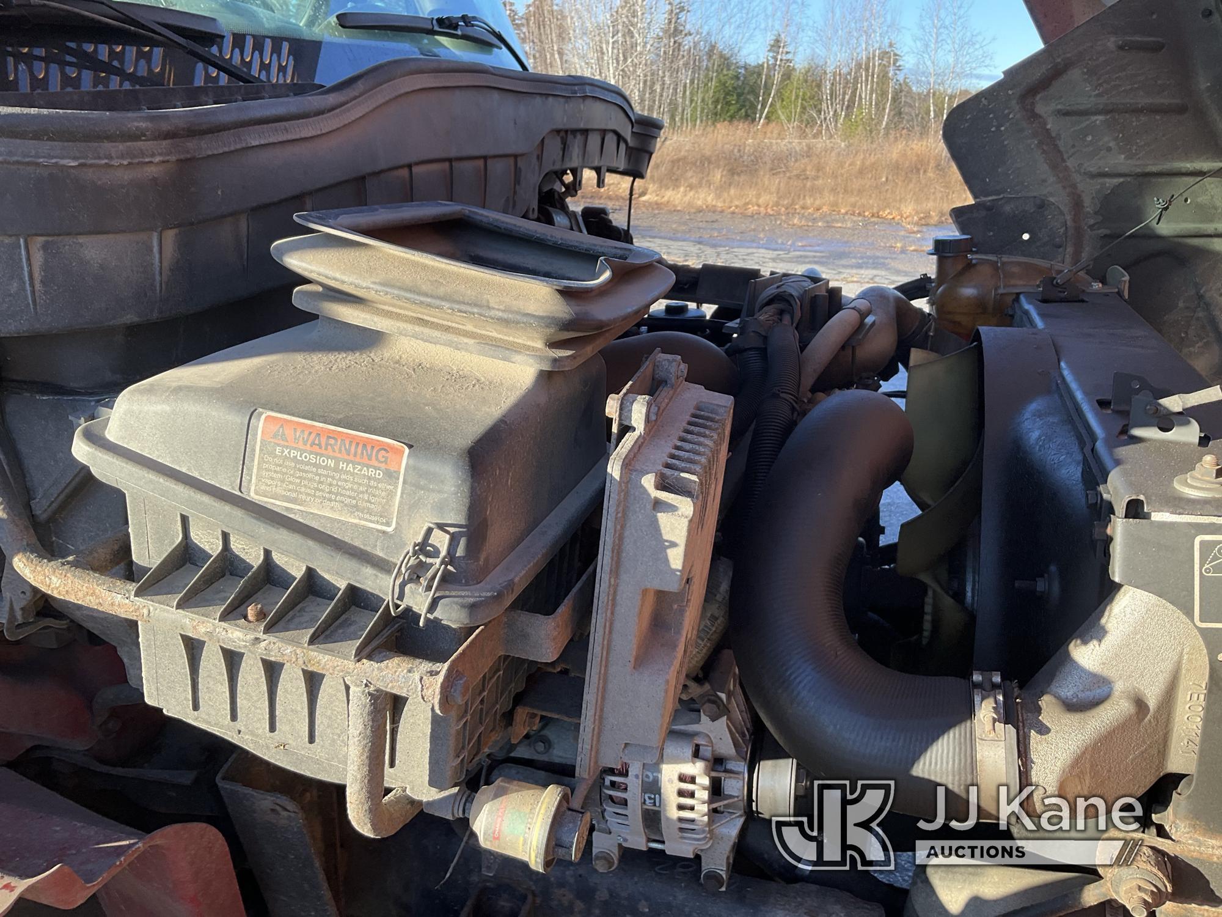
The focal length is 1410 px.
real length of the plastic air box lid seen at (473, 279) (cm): 26
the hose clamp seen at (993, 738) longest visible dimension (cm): 10
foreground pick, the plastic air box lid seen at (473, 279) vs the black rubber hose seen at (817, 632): plastic air box lid
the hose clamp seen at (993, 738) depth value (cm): 102
